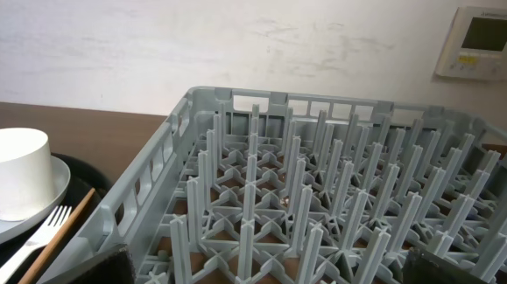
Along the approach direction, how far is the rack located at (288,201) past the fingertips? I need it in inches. 9.1 in
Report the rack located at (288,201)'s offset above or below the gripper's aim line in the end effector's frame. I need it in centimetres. down by 12.9 cm
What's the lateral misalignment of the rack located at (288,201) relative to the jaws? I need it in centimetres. right by 2.4 cm
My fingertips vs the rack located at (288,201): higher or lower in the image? lower
